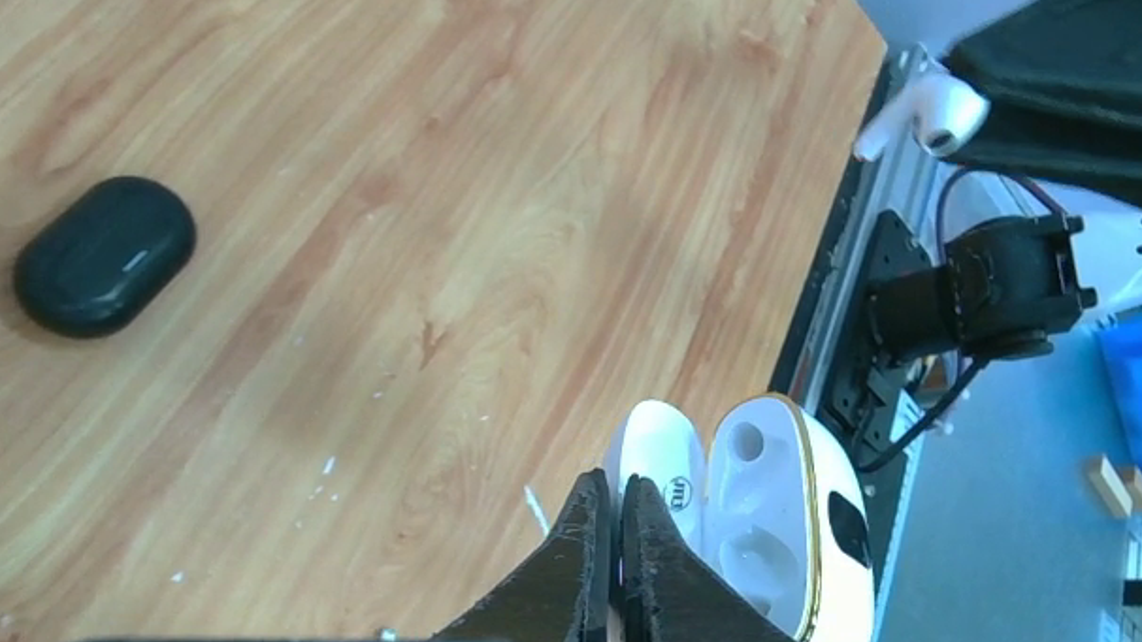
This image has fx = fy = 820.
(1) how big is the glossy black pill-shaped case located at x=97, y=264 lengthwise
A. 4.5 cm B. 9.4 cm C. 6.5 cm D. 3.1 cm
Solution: C.
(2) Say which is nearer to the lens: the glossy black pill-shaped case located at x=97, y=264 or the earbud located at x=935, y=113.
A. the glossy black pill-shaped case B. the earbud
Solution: B.
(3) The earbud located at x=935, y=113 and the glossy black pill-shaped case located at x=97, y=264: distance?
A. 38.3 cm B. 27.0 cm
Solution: B.
